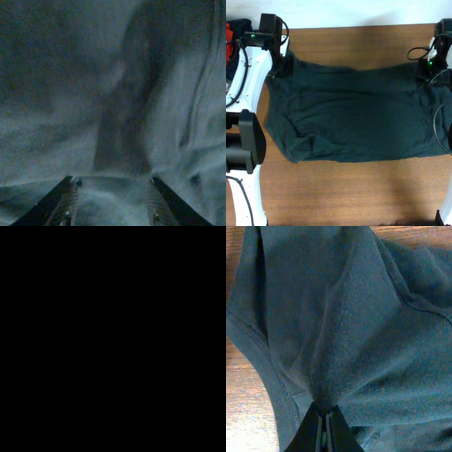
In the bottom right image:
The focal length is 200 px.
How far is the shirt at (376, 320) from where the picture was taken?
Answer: Looks like 15.4 cm.
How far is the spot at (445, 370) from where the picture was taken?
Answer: Looks like 17.2 cm.
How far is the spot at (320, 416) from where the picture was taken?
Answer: Looks like 7.6 cm.
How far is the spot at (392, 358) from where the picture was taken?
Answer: Looks like 15.6 cm.
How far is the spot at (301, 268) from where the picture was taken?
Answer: Looks like 15.6 cm.
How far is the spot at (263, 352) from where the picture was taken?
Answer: Looks like 17.1 cm.
